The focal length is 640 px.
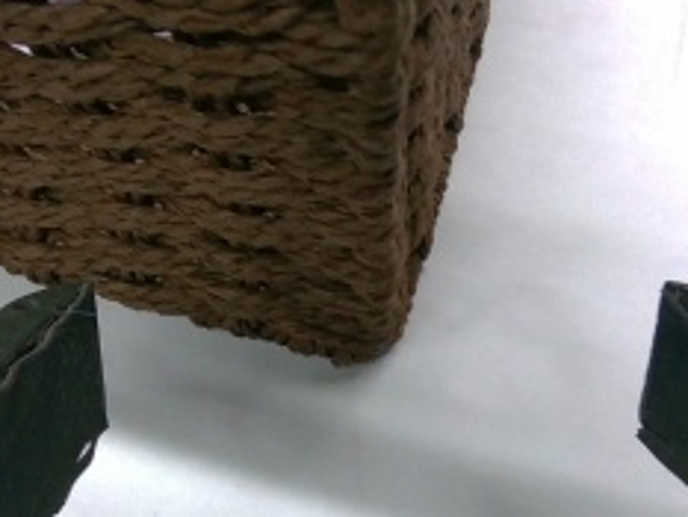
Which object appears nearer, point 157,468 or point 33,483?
point 33,483

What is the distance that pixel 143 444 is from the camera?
13.1cm

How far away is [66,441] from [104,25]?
5.7cm

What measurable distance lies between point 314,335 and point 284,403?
0.016 metres

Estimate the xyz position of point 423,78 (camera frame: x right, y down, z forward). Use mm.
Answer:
(12, -27, 96)

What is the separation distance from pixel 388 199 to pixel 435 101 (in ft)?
0.106

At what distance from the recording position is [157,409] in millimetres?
136

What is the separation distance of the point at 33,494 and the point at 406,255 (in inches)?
3.06

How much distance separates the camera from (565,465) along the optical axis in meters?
0.128

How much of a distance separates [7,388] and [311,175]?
2.09 inches

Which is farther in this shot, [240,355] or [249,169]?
[240,355]

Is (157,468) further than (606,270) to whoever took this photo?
No

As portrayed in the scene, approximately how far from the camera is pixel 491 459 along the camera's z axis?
5.08 inches

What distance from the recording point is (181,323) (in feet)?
0.489

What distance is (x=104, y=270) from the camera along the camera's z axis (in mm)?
143

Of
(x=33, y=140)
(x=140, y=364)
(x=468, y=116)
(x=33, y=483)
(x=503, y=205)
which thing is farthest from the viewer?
(x=468, y=116)

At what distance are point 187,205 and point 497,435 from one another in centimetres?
7.7

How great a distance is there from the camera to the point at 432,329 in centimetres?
14.8

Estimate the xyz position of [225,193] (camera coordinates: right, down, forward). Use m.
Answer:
(-0.021, -0.011, 0.110)

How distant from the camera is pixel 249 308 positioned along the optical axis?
13.6 centimetres

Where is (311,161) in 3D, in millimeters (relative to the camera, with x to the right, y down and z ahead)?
(-5, -15, 98)

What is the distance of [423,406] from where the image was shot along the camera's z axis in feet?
0.447

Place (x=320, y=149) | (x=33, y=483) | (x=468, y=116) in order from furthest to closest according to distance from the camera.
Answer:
(x=468, y=116)
(x=320, y=149)
(x=33, y=483)
